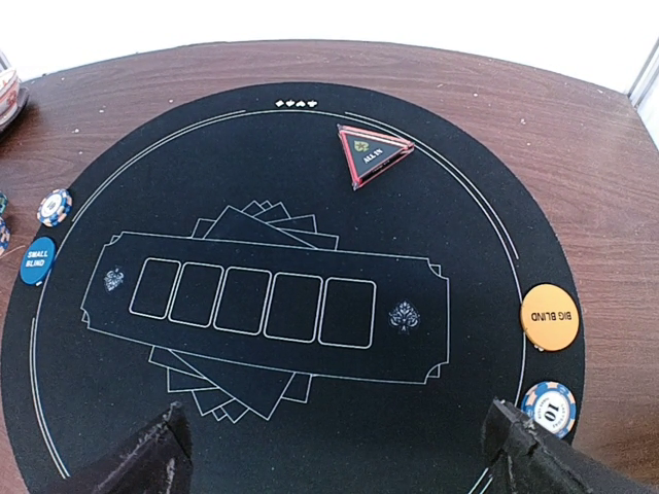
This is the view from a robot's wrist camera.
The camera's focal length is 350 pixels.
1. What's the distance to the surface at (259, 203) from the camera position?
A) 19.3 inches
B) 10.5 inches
B
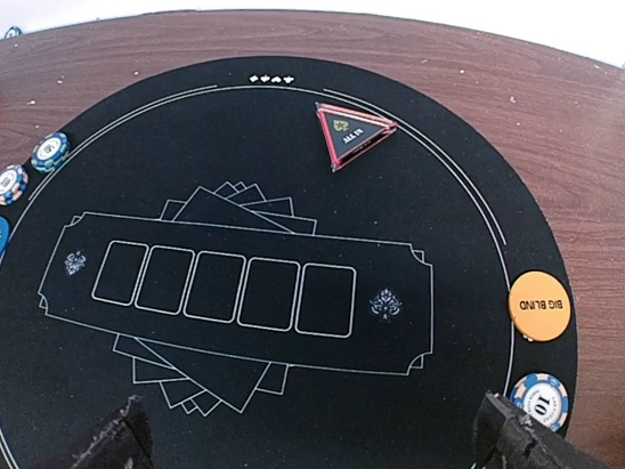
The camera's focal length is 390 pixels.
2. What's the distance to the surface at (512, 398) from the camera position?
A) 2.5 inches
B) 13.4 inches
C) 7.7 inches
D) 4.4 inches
C
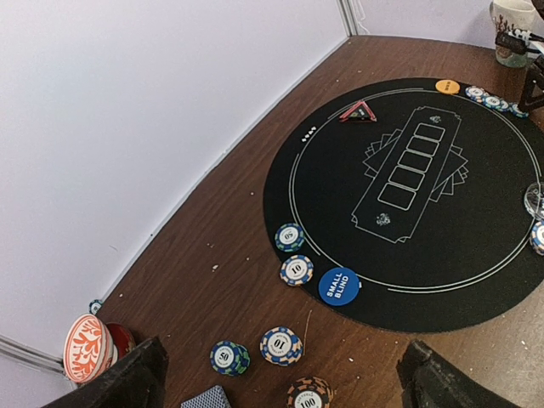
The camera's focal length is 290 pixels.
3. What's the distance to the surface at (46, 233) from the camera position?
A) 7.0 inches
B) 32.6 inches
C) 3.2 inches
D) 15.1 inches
D
